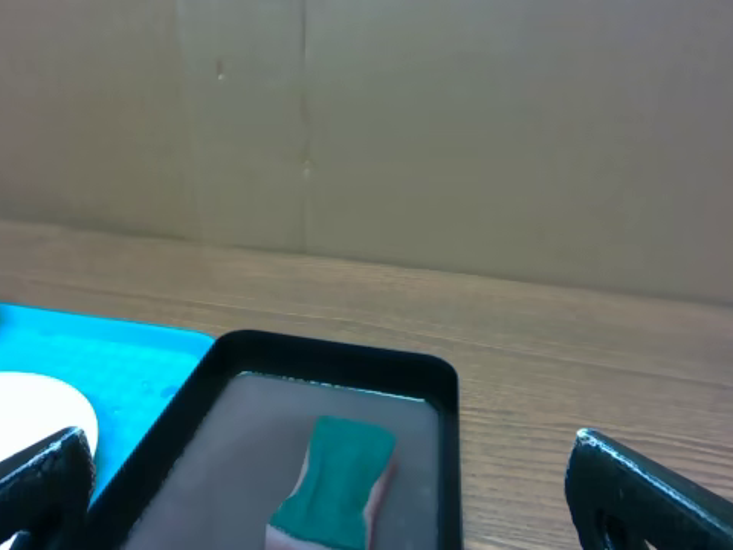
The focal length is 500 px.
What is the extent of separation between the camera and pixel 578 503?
0.311ft

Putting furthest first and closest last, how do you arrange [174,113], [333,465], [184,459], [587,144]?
[174,113]
[587,144]
[184,459]
[333,465]

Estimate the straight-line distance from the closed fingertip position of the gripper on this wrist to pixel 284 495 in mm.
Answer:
235

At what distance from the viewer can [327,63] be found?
0.535 m

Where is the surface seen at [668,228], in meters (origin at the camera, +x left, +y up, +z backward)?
(-0.322, 0.050, -0.556)

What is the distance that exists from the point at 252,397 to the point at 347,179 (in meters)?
0.305

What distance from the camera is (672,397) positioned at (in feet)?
1.399

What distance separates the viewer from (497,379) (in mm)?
433

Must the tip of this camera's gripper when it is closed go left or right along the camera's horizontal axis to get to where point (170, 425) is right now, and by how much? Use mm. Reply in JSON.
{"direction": "left", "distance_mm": 120}

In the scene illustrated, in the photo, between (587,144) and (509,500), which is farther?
(587,144)

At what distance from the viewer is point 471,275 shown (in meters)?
0.621

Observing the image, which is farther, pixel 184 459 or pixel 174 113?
pixel 174 113

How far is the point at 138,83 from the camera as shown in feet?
1.913

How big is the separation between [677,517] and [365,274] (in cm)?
54.1

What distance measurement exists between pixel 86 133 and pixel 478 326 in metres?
0.555

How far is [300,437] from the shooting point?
1.141 ft

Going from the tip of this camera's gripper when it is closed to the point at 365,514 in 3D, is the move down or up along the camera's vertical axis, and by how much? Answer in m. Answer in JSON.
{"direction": "down", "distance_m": 0.092}

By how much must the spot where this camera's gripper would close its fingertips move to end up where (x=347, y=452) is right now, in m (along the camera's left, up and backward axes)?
(0.004, -0.073, -0.205)

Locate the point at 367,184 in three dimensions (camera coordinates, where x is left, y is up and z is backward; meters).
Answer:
(0.000, 0.108, -0.589)

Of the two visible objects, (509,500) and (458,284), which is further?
(458,284)

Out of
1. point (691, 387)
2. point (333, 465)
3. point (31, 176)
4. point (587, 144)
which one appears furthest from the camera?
point (31, 176)

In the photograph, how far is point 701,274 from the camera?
22.59 inches

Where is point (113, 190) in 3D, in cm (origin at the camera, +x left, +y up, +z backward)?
(35.2, 11.8, -66.1)

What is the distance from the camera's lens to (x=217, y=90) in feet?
1.864

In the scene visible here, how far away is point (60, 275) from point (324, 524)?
0.467m

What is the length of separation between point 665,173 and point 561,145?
0.352 feet

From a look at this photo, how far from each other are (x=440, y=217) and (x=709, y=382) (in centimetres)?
30.0
